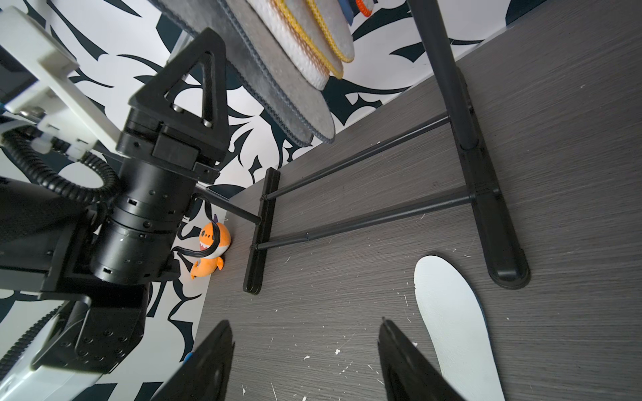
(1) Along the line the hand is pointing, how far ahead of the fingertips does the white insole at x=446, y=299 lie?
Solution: around 6.4 in
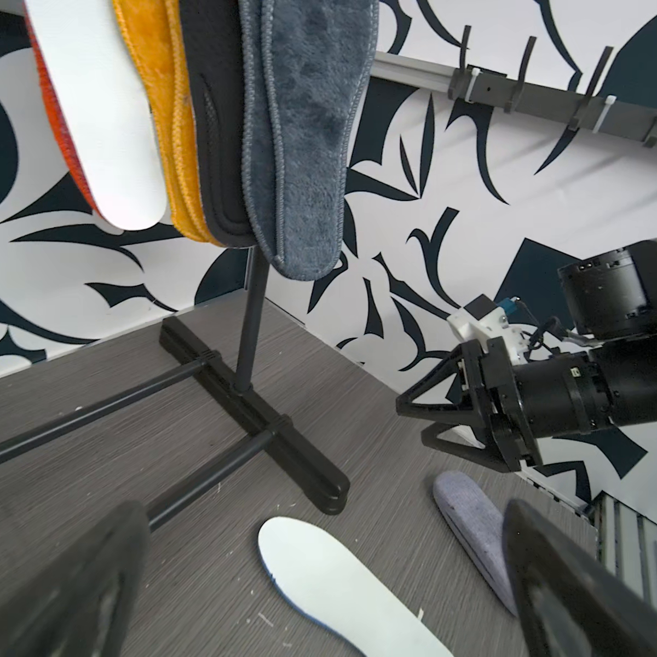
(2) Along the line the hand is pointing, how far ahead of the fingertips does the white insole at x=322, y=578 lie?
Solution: around 6.1 in
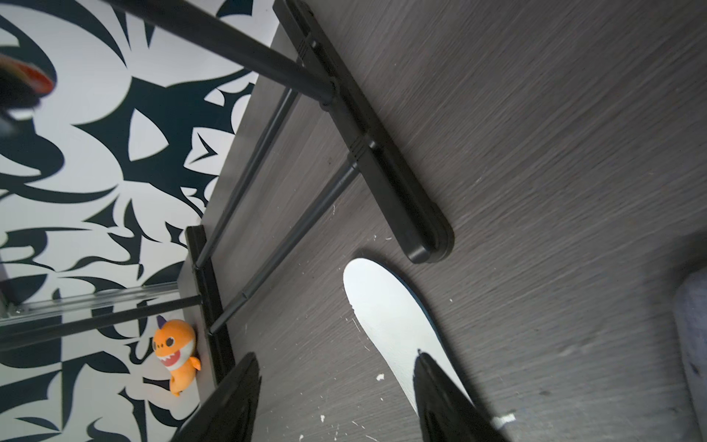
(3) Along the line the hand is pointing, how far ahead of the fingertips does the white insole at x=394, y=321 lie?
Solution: around 4.7 in
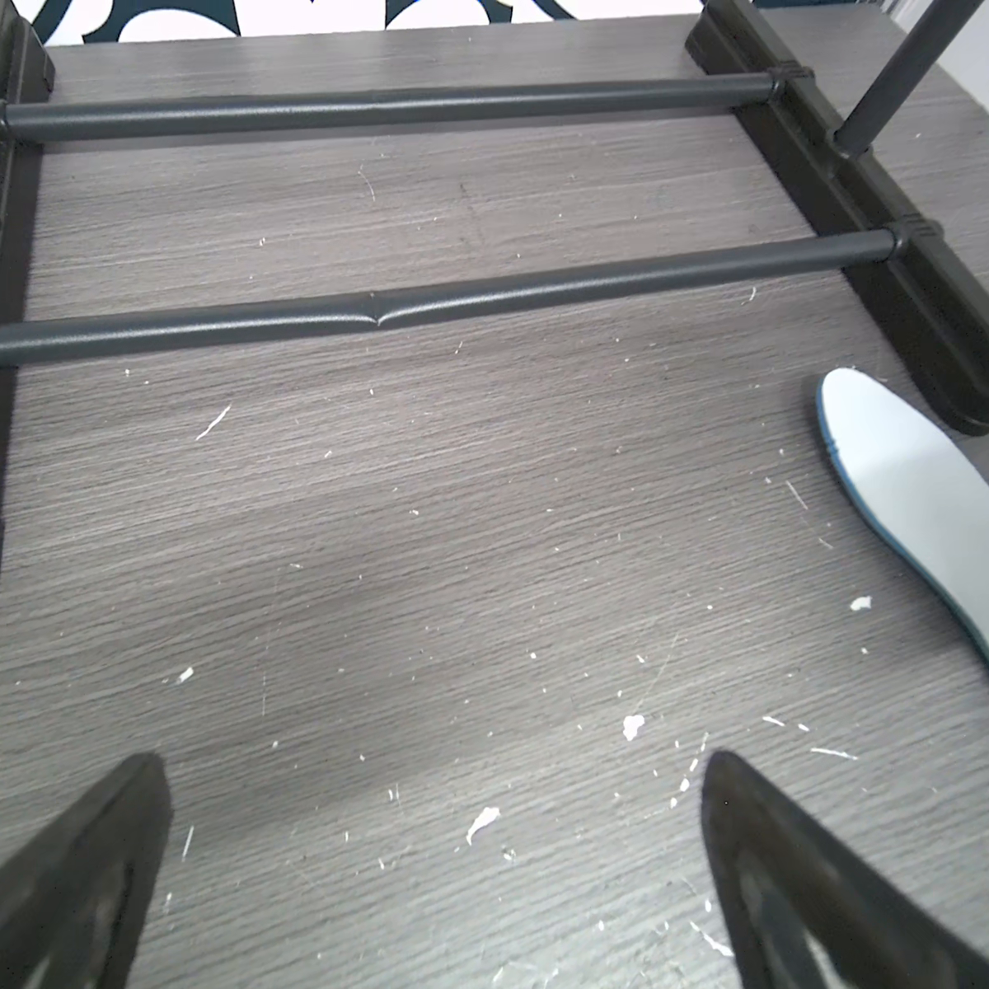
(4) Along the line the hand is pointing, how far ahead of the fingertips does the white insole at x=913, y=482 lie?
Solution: around 7.7 in
